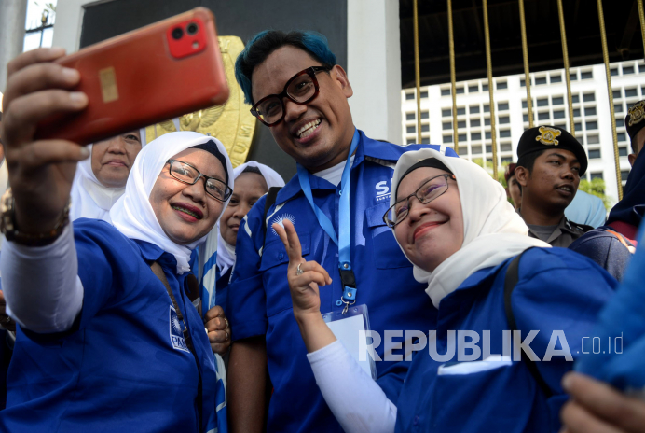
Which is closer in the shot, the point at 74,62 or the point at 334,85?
the point at 74,62

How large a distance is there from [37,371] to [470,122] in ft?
236

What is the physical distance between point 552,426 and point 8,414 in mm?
1365

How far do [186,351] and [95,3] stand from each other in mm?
4269

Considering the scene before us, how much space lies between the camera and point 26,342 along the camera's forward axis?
158 cm

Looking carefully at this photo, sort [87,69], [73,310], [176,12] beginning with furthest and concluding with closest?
1. [176,12]
2. [73,310]
3. [87,69]

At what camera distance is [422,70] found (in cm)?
600

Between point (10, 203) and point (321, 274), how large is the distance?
896 millimetres

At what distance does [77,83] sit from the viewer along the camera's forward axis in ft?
3.19

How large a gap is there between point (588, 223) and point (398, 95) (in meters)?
1.83

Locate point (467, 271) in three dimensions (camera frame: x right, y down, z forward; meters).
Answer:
(0.38, 0.14, 1.52)

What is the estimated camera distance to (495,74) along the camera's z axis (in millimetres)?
6032

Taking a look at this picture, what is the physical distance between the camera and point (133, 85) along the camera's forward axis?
947mm

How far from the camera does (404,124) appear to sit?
55.1 meters

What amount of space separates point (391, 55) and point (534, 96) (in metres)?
70.3

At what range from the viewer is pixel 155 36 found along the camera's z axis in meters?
0.95

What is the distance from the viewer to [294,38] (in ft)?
7.79

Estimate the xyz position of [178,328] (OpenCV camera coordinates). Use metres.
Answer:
(-0.46, 0.35, 1.80)

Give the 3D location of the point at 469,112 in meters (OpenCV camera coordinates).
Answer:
(17.49, -12.38, 69.08)

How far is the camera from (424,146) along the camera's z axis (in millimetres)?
2090

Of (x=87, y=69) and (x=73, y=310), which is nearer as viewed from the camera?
(x=87, y=69)

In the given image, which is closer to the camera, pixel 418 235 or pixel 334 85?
pixel 418 235

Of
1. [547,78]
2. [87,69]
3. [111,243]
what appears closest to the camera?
[87,69]
